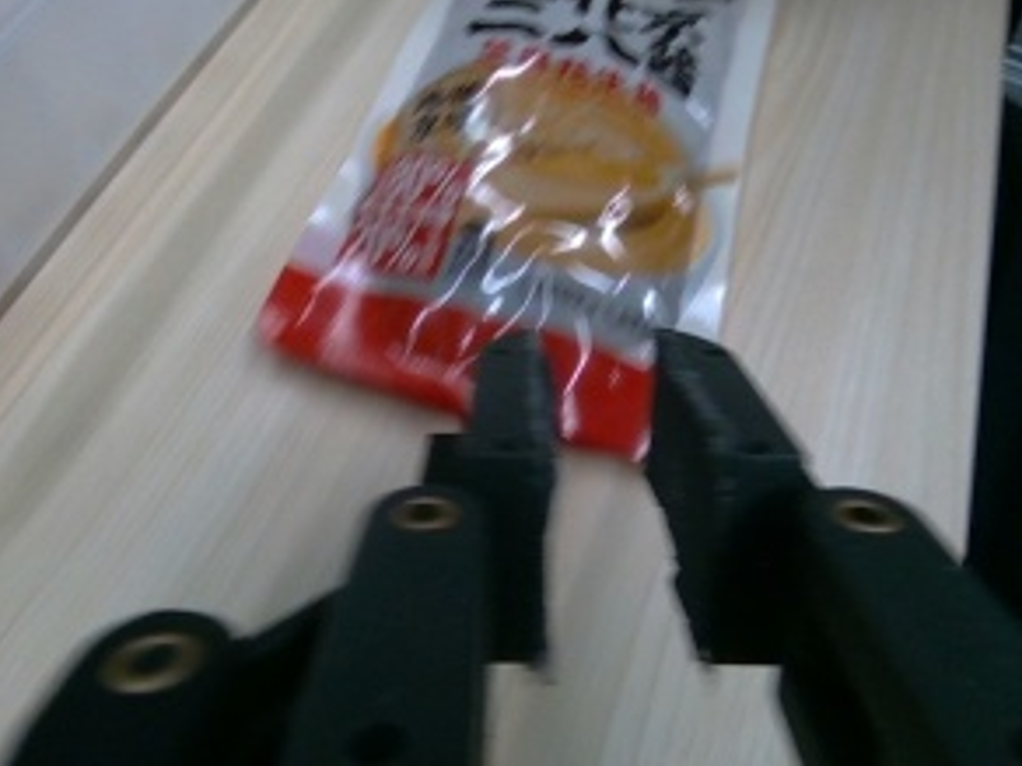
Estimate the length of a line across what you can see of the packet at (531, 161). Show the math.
True size: about 9.2 cm
Edges: (373, 118), (734, 216)
Apparent size = sqrt((734 - 373)^2 + (216 - 118)^2) = 374 px
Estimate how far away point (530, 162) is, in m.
0.167
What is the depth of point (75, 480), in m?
0.143
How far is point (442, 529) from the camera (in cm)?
6.8
